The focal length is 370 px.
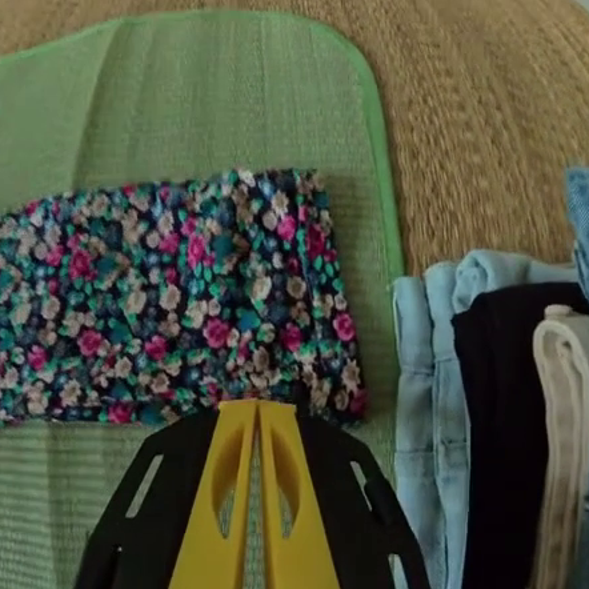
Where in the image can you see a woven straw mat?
(463,45)

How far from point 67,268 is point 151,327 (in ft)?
0.19

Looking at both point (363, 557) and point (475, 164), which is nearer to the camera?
point (363, 557)

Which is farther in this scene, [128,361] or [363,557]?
[128,361]

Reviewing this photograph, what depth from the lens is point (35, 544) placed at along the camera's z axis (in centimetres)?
13.1

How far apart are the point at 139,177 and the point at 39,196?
62 millimetres

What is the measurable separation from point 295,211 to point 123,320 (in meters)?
0.10

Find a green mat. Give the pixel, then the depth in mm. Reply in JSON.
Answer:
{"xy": [196, 85], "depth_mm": 222}

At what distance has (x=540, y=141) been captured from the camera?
0.747 feet

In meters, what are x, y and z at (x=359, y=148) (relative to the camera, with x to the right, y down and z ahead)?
(0.036, -0.082, 0.208)

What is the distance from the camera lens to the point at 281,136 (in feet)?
0.69

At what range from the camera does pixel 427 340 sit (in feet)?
0.55

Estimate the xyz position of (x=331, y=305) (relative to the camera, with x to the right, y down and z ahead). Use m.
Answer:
(0.017, 0.005, 0.173)

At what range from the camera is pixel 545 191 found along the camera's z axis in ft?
0.70

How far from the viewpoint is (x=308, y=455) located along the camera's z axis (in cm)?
8.7

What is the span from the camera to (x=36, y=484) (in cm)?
14.2

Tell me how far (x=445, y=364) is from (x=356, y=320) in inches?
1.80

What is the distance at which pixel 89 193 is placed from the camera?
186 millimetres

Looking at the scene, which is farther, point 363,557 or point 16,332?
point 16,332
